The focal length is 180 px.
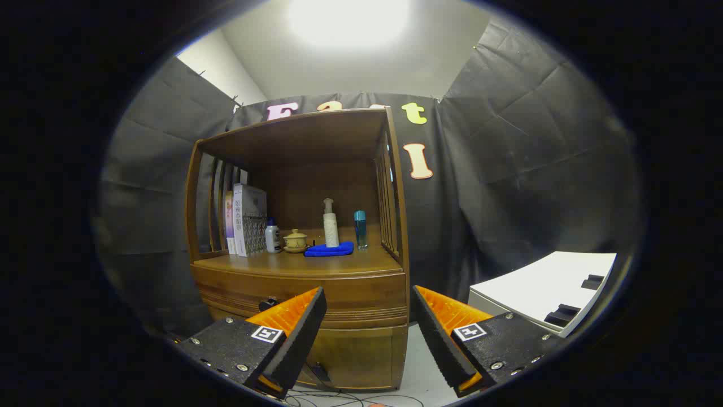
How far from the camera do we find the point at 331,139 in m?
0.490

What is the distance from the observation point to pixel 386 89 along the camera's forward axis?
5.734ft

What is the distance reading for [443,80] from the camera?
5.529ft

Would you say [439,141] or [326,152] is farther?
[439,141]

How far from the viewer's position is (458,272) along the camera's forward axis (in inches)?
43.27

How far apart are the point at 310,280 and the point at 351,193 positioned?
458 mm

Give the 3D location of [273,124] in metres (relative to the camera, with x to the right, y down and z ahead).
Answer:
(-0.222, -0.239, 0.358)

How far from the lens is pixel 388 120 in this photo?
0.337 meters

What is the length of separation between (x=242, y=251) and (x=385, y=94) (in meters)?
1.569

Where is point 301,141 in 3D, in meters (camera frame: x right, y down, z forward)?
(-0.189, -0.233, 0.484)

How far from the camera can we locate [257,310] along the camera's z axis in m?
0.300

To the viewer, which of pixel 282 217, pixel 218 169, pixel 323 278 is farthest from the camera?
pixel 282 217

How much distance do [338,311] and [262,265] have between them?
0.733 ft

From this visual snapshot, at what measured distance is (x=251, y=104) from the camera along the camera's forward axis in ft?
3.373

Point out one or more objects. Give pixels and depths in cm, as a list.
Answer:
- white pump bottle (330, 223): 61.5 cm
- tabletop (294, 264): 41.2 cm
- blue bottle (360, 229): 60.9 cm
- yellow lidded cup (295, 241): 56.3 cm
- wooden cabinet (350, 298): 31.4 cm
- dark knob (268, 303): 27.4 cm

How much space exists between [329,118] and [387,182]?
0.225 meters

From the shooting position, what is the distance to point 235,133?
35.3 cm

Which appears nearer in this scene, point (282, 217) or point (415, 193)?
point (282, 217)
